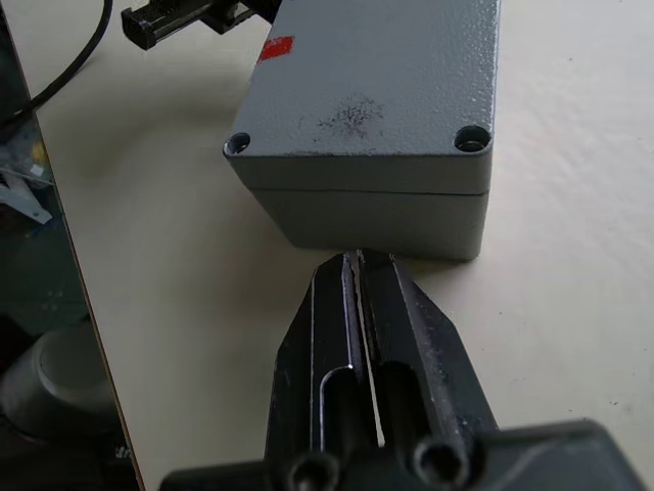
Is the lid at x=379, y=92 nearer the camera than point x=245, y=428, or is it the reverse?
lid at x=379, y=92
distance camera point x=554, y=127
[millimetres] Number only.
155
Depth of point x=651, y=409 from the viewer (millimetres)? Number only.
104
